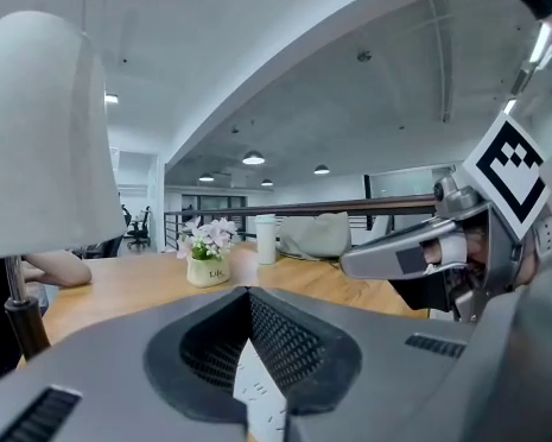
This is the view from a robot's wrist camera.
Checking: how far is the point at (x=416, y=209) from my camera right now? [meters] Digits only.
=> 0.639
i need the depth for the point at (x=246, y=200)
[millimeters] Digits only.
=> 5835
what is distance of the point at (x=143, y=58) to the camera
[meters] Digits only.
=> 1.791
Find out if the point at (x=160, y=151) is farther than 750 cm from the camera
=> no
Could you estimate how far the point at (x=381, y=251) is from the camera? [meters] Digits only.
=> 0.135
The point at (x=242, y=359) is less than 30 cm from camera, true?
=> yes
